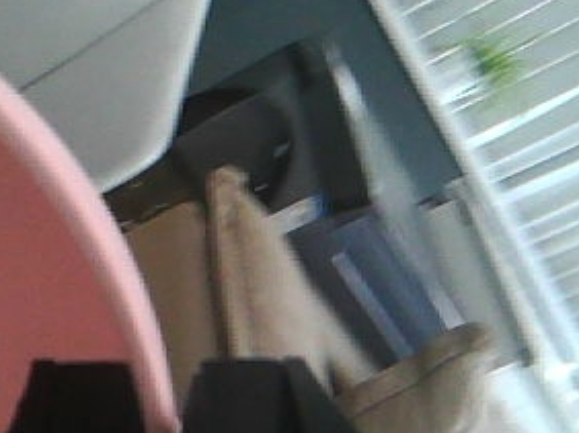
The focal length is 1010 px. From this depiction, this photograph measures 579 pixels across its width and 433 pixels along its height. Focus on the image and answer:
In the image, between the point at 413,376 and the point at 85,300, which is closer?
the point at 85,300

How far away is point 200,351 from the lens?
1.47 meters

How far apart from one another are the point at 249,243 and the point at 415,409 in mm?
362

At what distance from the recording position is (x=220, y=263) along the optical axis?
1562 mm

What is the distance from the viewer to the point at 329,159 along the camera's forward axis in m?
1.91

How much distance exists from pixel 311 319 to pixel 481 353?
26.9 centimetres

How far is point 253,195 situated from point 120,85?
33.34 inches

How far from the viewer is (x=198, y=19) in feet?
3.59

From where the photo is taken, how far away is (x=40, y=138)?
109 mm

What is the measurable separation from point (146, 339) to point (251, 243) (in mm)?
1510

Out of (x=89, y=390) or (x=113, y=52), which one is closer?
(x=89, y=390)

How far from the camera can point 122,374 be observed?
108 mm

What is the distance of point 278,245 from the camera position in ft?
5.61

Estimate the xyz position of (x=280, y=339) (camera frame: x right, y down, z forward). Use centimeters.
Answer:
(-1.5, 17.8, 148.6)

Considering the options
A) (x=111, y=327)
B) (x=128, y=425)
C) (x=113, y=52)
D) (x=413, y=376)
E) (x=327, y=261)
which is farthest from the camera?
(x=327, y=261)

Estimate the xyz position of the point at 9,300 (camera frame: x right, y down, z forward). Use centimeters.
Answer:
(-4.2, 1.3, 14.7)

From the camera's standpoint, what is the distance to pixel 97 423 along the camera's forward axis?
0.10 meters

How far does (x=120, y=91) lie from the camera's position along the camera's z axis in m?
1.05

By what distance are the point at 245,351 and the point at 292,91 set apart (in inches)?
31.14

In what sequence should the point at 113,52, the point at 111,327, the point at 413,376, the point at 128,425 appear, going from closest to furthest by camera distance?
the point at 128,425
the point at 111,327
the point at 113,52
the point at 413,376

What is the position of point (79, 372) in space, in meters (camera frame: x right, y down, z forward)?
(-0.023, 0.017, 0.108)

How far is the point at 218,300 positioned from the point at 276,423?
4.661ft

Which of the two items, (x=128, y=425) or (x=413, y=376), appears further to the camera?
(x=413, y=376)
